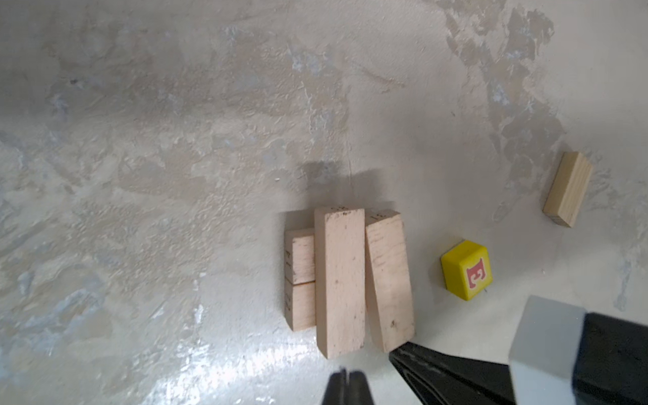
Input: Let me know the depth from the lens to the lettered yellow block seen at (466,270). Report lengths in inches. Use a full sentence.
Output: Relative to the camera, the lettered yellow block seen at (466,270) sits at a depth of 9.4 inches.
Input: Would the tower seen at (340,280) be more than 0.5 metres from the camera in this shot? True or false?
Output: false
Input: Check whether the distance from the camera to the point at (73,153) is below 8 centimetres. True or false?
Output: false
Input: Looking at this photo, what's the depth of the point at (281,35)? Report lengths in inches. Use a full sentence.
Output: From the viewpoint of this photo, the point at (281,35) is 7.2 inches away.
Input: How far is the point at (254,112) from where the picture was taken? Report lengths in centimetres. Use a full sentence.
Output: From the lens, the point at (254,112) is about 18.3 centimetres away.
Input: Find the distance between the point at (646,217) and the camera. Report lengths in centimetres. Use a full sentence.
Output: The z-distance from the camera to the point at (646,217) is 38.8 centimetres.
